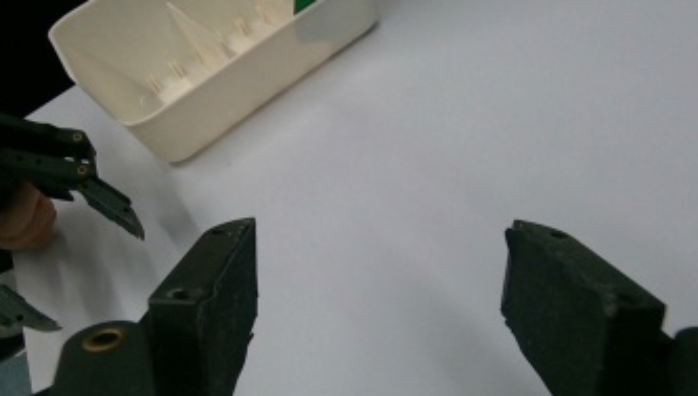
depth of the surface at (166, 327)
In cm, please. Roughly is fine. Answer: 7 cm
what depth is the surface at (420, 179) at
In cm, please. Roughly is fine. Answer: 26 cm
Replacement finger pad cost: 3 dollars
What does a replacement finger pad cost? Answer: 3 dollars.
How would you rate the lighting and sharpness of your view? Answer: It's rather dim and a little soft, but still clear enough to make things out.
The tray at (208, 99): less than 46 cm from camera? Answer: yes
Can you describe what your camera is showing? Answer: My open dark gripper jaws are over a plain white surface, with a cream-coloured container near the top and another dark gripper holding something orange-brown at the left.
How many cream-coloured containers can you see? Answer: Just one.
